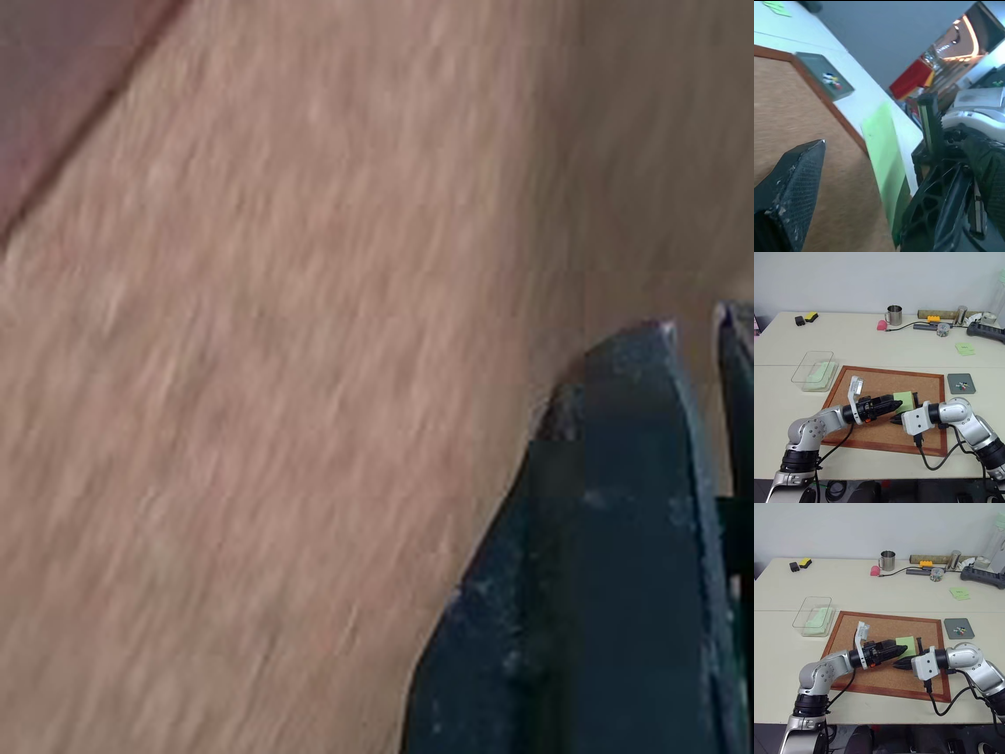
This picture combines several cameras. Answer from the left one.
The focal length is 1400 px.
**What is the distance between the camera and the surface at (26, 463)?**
About 13.2 centimetres.

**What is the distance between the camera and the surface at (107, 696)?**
About 12.8 centimetres.

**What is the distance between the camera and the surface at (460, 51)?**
About 17.4 centimetres.

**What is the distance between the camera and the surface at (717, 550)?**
About 7.0 centimetres.

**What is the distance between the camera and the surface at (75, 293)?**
About 14.0 centimetres.

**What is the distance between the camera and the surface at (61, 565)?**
About 13.0 centimetres.

